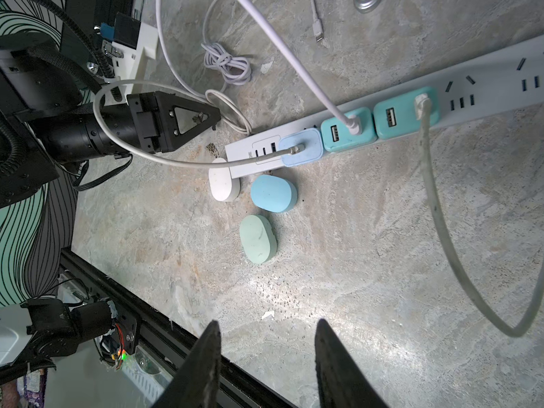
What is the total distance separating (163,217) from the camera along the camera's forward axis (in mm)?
418

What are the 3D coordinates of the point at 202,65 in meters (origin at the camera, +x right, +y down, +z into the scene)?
(-0.119, -0.222, 0.385)

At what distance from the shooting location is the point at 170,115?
0.880 ft

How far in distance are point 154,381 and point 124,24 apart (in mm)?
513

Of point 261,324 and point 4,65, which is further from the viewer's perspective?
point 261,324

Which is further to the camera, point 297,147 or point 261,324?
point 261,324

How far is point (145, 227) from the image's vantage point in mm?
443

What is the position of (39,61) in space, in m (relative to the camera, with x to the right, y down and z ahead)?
(-0.219, -0.126, 0.205)

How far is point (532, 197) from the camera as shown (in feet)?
0.648

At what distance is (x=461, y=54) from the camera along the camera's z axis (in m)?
0.223

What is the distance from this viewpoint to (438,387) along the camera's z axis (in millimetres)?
220

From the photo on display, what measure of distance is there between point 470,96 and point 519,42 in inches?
2.90

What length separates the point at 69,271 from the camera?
23.15 inches

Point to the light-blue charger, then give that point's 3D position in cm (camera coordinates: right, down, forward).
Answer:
(302, 146), at (2.8, -5.0, 21.3)

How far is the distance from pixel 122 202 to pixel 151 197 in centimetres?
10.5

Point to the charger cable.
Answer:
(177, 163)

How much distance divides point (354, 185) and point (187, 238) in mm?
276

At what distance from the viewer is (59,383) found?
0.586 meters
